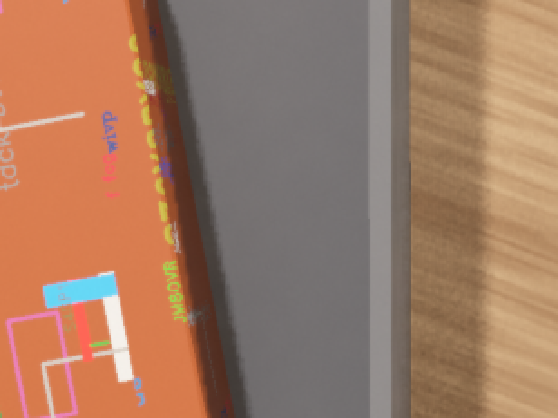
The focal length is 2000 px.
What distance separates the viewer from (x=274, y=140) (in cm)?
47.5

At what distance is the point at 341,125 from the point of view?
473 mm

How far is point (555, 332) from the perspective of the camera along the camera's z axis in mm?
471

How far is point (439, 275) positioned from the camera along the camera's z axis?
474 millimetres

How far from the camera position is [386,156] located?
400 mm

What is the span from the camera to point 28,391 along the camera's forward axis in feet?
1.447

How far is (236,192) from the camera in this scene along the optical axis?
47.6cm
